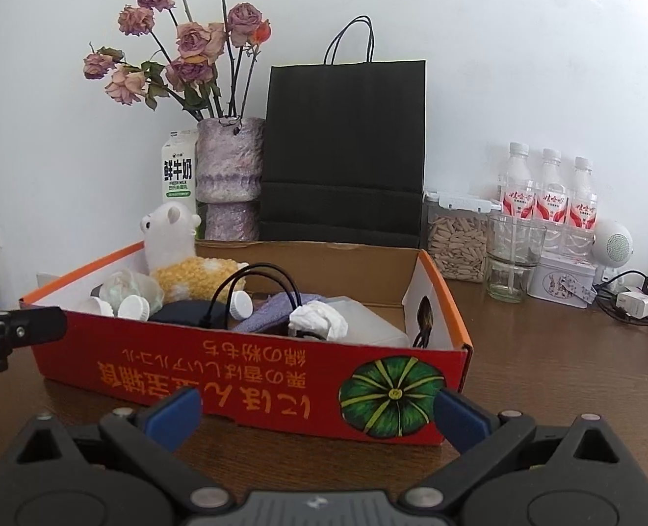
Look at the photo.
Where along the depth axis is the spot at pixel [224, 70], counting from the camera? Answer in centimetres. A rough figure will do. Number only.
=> 57
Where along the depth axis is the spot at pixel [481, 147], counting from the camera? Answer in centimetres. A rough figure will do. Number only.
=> 56
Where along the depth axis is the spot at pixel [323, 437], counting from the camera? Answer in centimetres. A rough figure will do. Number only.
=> 21
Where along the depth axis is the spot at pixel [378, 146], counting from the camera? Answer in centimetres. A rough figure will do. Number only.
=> 51
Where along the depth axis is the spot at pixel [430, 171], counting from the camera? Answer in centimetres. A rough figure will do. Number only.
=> 60
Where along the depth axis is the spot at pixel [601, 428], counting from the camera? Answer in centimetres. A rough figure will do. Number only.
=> 6
